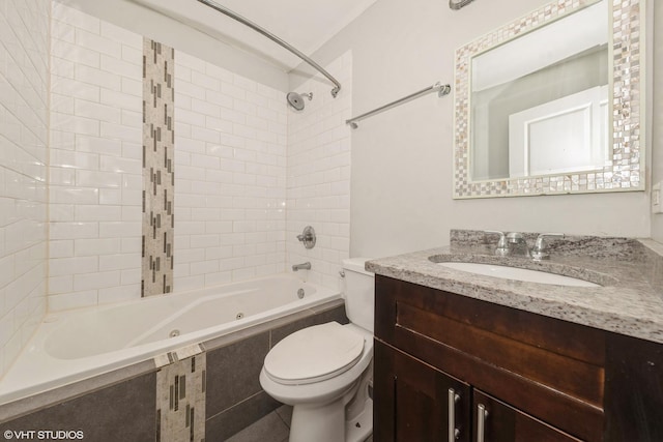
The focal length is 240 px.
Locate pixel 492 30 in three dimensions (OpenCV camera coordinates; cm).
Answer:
(72, -85, 109)

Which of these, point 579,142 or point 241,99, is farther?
point 241,99

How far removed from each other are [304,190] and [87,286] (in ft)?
5.06

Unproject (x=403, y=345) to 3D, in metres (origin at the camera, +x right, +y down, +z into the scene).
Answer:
(0.21, 0.36, 0.71)

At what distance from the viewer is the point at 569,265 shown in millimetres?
749

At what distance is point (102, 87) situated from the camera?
1.47 m

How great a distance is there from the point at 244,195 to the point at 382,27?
1.56m

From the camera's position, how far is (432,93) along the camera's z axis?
1303 millimetres

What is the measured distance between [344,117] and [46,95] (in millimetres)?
1691

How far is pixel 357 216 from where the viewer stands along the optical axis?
1.71 meters

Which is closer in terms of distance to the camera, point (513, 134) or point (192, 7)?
point (513, 134)

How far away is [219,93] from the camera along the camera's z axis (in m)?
1.91

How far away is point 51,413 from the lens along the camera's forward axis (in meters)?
0.76

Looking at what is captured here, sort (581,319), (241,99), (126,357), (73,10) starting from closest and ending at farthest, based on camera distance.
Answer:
1. (581,319)
2. (126,357)
3. (73,10)
4. (241,99)

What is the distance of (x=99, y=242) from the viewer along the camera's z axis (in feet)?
4.85

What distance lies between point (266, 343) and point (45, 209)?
139 centimetres

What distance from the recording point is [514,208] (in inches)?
40.6

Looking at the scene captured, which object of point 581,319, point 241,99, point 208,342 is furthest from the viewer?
point 241,99

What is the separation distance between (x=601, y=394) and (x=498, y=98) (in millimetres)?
1126

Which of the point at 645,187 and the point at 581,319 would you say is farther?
the point at 645,187

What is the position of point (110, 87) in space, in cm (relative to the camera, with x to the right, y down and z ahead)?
(-136, -82, 149)

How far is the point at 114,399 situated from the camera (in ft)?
2.81

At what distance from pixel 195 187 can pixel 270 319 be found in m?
1.16
